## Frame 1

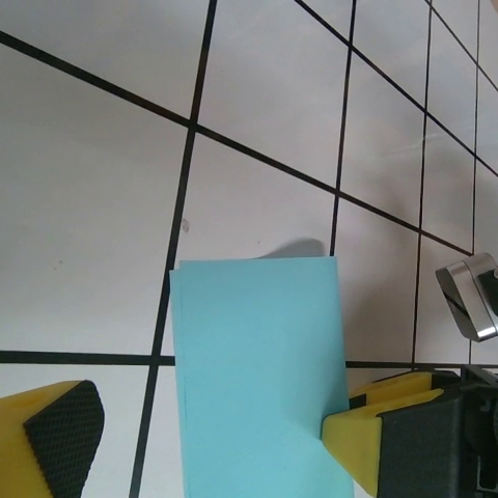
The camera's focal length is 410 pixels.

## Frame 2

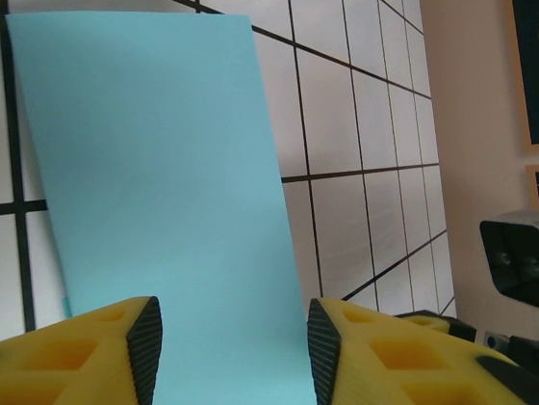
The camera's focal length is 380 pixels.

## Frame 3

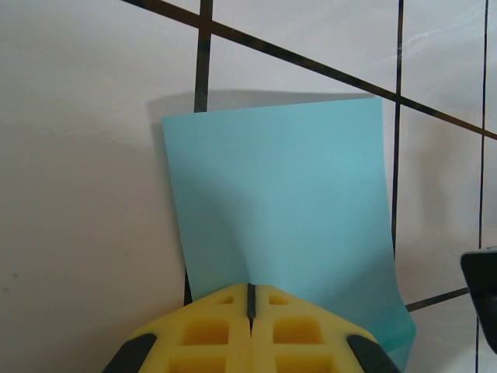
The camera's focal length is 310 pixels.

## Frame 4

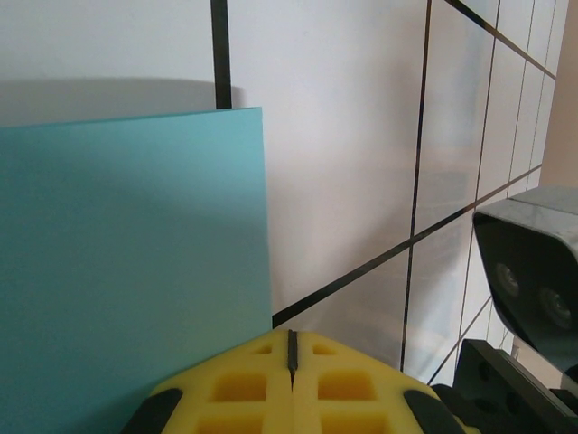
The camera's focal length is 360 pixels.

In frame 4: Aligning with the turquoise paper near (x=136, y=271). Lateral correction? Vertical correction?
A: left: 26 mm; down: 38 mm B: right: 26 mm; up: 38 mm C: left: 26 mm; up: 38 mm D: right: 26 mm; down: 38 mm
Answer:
C
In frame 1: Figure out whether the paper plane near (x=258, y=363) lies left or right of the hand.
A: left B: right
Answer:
A
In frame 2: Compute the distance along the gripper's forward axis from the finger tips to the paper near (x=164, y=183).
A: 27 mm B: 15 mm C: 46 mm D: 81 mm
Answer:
D
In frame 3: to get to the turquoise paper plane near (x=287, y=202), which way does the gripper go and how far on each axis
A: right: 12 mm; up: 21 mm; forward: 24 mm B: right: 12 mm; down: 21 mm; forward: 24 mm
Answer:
A
